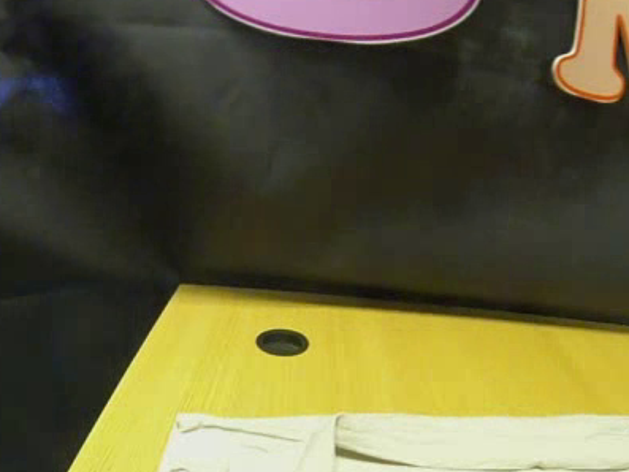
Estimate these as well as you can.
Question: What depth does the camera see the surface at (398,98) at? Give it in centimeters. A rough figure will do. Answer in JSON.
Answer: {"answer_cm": 26}

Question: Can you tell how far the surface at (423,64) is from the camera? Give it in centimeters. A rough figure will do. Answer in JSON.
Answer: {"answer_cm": 26}

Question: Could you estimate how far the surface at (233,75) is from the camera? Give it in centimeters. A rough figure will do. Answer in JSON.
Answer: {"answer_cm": 25}

